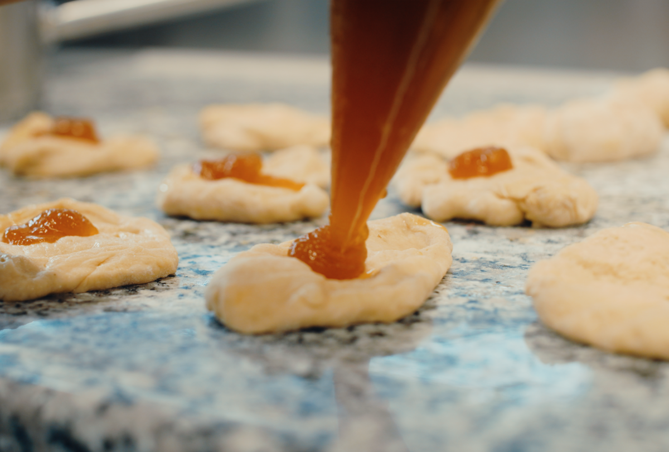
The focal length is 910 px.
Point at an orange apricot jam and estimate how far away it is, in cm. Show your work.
Position in the image: (241, 171)
Opposite edges: (195, 163), (304, 184)
Size in the image = √((304 − 195)² + (184 − 163)²) = 111 px
Physical size ≈ 4.8 cm
Depth = focal length × physical size / size in the image = 910 × 4.8 / 111 = 39.4 cm
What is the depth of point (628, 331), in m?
0.255
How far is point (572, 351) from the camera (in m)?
0.259
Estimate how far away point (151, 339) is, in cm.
26.6
